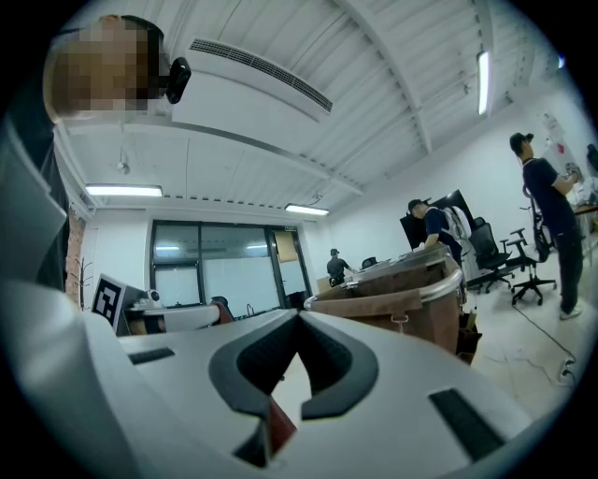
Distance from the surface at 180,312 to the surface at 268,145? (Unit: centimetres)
I get 208 centimetres.
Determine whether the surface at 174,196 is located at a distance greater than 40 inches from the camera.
Yes
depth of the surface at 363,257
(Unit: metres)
3.39 metres.
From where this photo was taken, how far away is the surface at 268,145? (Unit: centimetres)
Close to 170 centimetres.
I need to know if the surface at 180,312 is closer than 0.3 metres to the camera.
Yes
